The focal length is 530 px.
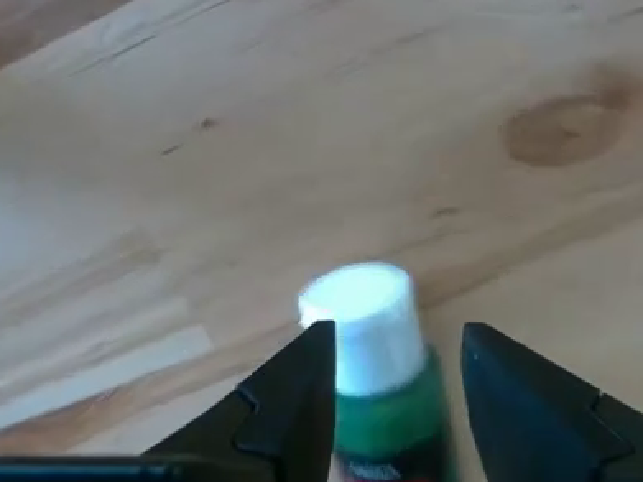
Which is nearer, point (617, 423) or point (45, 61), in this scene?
point (617, 423)

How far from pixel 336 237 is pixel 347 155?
0.88 inches

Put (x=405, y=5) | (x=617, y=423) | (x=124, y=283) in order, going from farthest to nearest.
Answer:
(x=124, y=283), (x=405, y=5), (x=617, y=423)

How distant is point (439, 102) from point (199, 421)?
93mm

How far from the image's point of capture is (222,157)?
5.27 inches

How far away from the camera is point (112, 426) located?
0.558ft

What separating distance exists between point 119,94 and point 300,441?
0.10 meters

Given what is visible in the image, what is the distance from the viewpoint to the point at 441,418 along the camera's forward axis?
0.434 ft

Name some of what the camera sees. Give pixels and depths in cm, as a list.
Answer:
- green paint bottle (385,423): 12.5 cm

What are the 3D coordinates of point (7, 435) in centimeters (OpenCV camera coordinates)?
(-10.1, 6.2, 17.3)

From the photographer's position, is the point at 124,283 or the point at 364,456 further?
the point at 124,283

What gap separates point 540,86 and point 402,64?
0.109ft

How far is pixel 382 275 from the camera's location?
0.437ft

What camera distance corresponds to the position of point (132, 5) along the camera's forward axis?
0.12 meters

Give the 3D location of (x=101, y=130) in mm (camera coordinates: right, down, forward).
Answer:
(-53, -27, 132)

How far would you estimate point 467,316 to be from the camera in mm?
150

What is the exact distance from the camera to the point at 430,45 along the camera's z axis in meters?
0.12

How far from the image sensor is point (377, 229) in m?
0.14
